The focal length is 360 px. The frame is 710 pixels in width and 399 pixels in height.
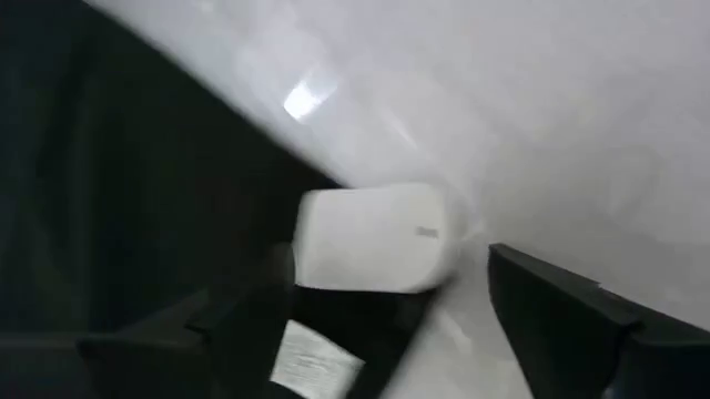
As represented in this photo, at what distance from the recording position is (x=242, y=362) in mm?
70

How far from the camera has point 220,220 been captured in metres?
0.162

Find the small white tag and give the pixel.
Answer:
(372, 239)

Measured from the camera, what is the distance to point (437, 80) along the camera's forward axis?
0.129m

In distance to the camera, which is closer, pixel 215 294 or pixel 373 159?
pixel 215 294

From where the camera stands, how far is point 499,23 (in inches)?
4.71

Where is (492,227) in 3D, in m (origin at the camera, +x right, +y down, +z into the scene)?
(0.046, 0.009, 0.123)

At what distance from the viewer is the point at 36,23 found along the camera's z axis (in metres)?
0.220

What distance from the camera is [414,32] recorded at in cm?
13.2

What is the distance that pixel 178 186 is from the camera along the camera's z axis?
0.173 m

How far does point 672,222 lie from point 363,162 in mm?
100

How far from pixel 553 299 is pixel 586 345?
11 millimetres

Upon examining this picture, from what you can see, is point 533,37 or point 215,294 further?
point 533,37

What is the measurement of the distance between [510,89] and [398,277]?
2.94 inches

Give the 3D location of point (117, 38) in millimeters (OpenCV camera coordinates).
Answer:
(-136, -93, 201)

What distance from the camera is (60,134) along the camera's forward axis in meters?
0.209

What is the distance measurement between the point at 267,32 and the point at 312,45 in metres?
0.024
